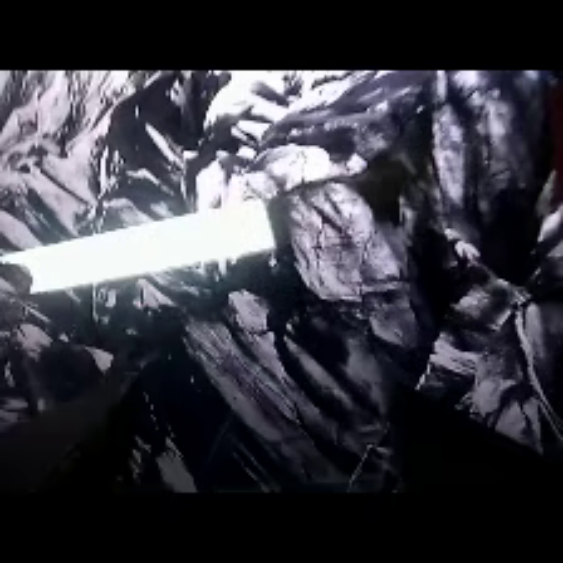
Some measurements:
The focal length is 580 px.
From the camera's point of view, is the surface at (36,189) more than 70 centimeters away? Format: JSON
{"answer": false}
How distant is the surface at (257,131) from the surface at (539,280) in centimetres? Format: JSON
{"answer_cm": 19.1}
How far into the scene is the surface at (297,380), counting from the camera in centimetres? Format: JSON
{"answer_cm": 41.0}
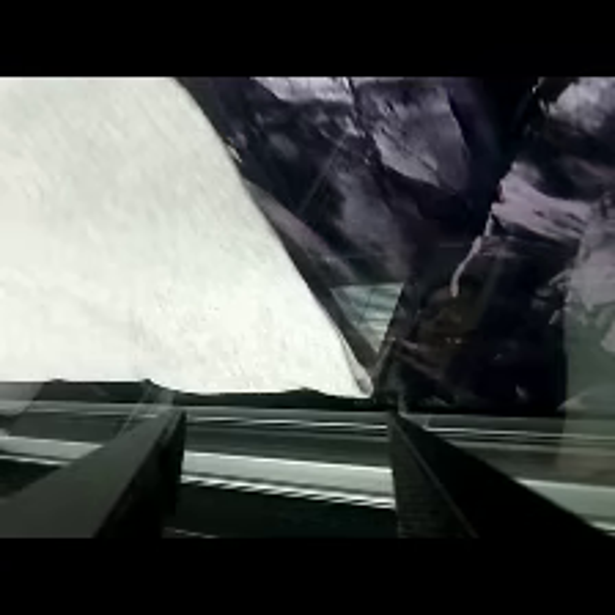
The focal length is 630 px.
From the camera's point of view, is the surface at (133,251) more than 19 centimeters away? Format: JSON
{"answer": true}
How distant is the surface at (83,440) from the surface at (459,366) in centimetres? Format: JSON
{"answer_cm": 31.5}
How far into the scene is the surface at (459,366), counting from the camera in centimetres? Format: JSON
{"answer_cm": 27.4}
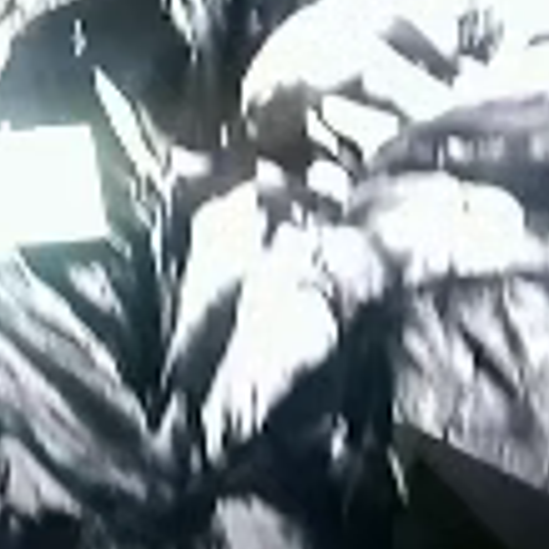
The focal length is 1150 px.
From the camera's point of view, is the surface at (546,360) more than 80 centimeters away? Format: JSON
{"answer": false}
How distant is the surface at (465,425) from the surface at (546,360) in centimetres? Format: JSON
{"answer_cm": 2.8}
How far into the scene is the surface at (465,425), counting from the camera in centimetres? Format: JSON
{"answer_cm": 33.3}
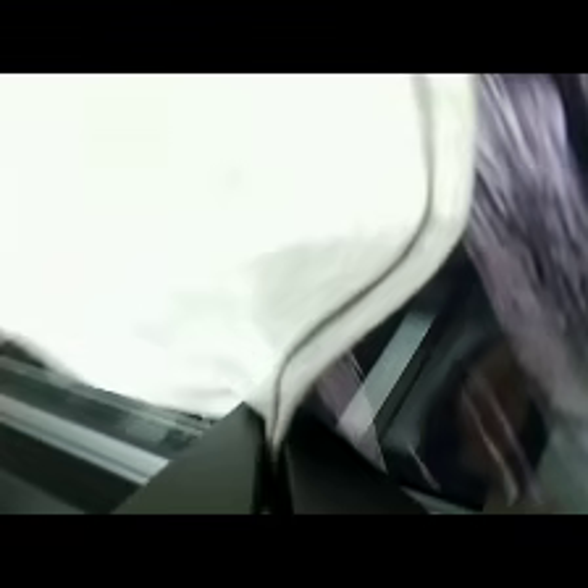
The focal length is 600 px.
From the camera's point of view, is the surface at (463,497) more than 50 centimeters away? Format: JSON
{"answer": false}
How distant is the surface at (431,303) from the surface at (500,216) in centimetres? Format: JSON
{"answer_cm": 4.2}
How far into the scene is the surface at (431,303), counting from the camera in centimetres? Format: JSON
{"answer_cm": 19.5}
